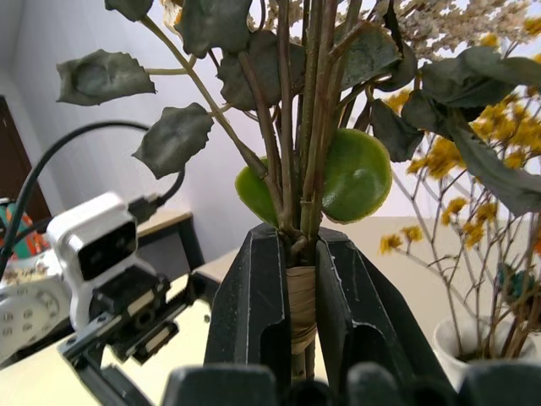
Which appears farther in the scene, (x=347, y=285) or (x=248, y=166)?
(x=248, y=166)

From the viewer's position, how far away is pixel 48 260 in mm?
270

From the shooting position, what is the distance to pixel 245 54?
0.085 meters

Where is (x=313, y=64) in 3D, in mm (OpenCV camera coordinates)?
(11, -33, 80)

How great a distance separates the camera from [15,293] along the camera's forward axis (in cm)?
24.5

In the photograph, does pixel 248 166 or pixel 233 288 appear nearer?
pixel 233 288

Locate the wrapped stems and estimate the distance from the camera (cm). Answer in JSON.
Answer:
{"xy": [303, 304], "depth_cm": 8.5}

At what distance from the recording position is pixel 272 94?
0.282ft

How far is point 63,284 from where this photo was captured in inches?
10.41

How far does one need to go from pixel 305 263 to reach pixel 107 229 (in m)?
0.161

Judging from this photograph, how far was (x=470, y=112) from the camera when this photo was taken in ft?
0.310

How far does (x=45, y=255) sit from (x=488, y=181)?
1.024 feet

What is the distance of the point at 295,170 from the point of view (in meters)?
0.088

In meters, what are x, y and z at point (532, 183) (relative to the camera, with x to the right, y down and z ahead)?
(0.070, -0.005, 0.086)

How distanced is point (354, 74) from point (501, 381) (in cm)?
6.9

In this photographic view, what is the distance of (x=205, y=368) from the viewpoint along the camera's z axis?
0.154 ft

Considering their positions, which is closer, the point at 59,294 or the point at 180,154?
the point at 180,154

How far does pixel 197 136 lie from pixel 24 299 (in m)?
0.245
